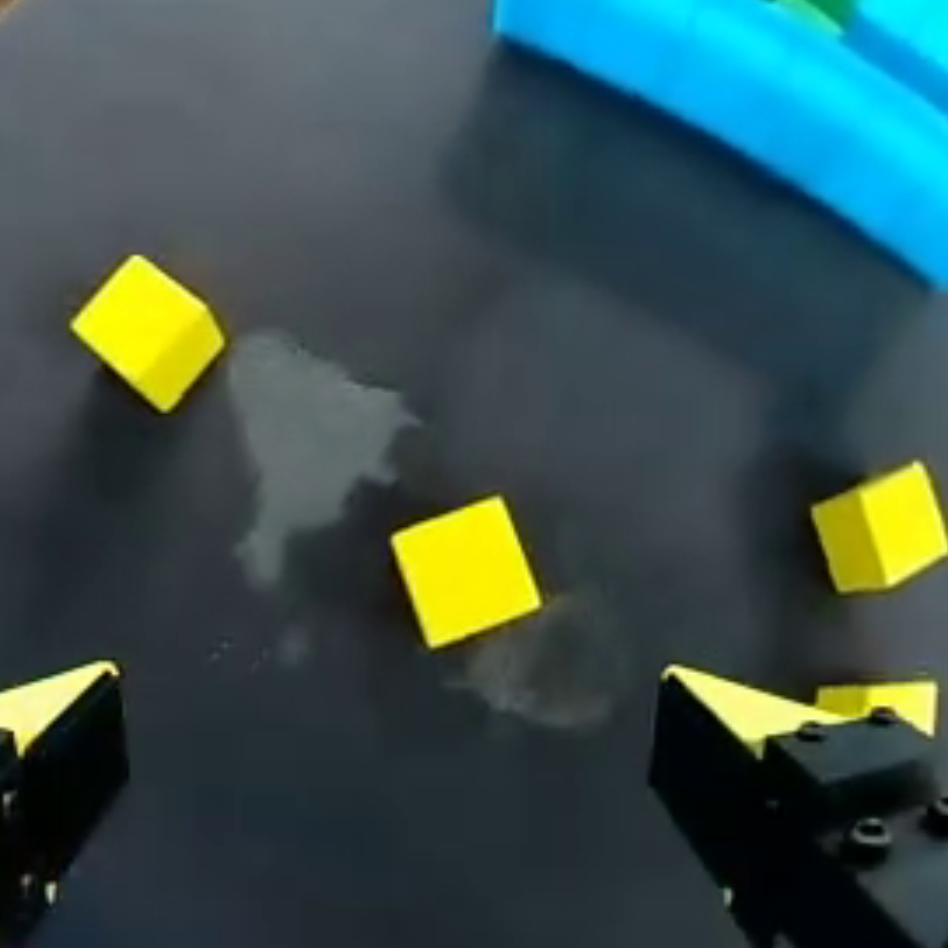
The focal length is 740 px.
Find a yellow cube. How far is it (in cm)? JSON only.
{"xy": [467, 571], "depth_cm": 18.0}
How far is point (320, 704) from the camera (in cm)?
19.8
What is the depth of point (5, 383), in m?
0.227
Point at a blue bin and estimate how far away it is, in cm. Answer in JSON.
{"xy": [907, 117], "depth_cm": 18.5}
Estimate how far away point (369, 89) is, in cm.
26.4
